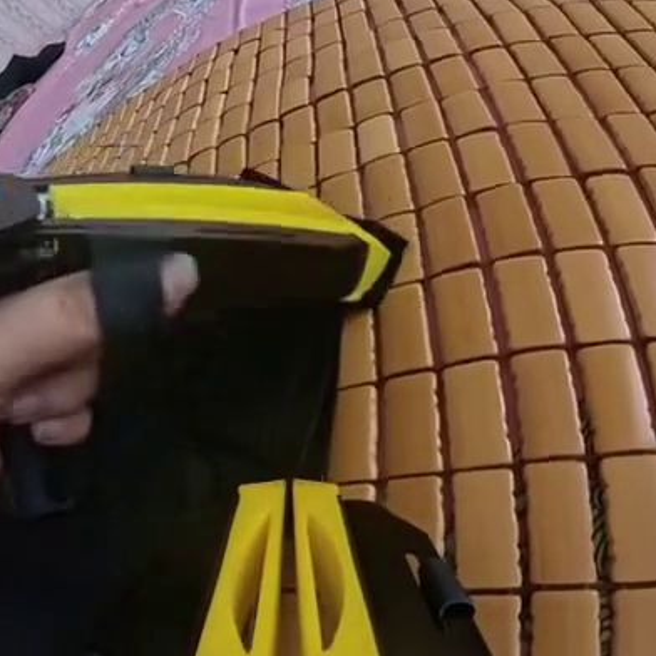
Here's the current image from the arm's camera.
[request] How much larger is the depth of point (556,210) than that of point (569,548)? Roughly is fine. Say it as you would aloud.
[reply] Eight centimetres
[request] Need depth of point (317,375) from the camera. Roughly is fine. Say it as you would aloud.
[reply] Twenty-two centimetres
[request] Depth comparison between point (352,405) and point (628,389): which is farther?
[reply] Point (352,405)
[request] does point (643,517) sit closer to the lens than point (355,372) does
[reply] Yep
